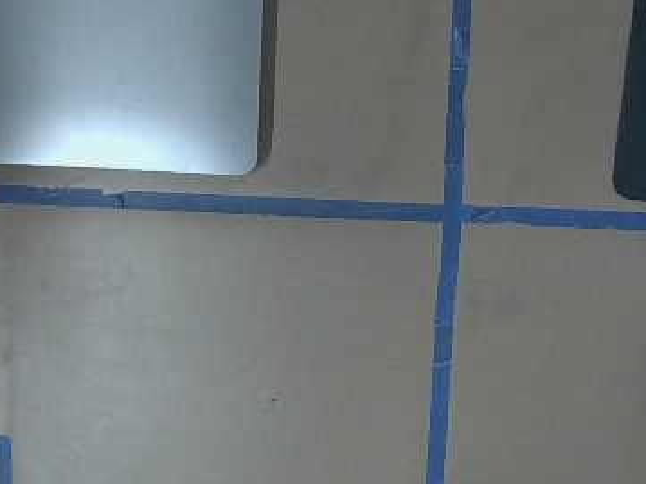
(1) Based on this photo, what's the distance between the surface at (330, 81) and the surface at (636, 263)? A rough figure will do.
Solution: Around 19 cm
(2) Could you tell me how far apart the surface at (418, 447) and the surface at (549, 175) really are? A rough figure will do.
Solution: Around 17 cm
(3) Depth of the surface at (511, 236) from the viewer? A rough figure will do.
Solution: Around 45 cm
